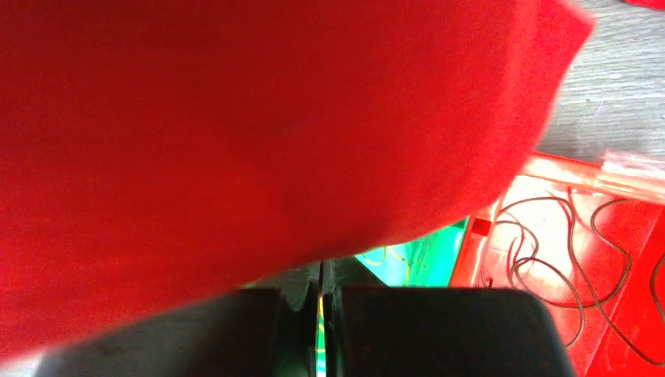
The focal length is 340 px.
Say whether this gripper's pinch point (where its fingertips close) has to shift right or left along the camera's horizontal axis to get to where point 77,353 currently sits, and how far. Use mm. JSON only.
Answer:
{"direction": "left", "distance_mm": 20}

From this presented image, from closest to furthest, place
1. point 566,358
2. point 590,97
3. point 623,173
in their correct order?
1. point 566,358
2. point 623,173
3. point 590,97

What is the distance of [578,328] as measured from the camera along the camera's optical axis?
0.691 ft

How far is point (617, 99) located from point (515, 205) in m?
0.077

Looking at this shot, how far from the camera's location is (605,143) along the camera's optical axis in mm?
190

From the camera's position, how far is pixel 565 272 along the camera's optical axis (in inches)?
8.11

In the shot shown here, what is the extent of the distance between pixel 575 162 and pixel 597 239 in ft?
0.333

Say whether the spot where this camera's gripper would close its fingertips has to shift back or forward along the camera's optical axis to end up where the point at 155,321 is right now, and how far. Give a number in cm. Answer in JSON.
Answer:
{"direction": "back", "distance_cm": 11.7}

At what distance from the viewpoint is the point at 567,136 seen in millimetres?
194

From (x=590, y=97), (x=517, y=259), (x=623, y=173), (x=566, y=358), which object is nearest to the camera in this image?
(x=566, y=358)

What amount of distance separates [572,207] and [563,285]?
0.050 meters

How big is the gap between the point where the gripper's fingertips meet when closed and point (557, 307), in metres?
0.169

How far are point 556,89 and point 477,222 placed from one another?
0.350ft

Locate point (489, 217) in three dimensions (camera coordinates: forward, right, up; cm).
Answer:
(14.5, 6.9, -1.1)

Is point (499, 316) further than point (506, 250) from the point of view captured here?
No

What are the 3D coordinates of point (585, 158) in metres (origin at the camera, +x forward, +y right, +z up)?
(0.194, 0.149, 0.020)

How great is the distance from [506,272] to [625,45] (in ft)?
0.463

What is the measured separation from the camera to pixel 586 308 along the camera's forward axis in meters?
0.207

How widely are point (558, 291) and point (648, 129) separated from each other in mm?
104

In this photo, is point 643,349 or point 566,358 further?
point 643,349

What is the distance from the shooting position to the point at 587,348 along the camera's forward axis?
21.1 centimetres

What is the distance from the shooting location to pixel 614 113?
0.186 metres

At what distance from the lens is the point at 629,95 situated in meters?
0.183

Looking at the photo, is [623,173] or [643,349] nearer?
[623,173]

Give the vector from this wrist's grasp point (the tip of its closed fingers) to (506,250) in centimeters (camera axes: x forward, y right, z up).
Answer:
(6.2, 11.5, -1.8)

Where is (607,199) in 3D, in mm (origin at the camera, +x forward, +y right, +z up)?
(191, 159, -4)

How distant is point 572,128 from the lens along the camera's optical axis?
0.193 m
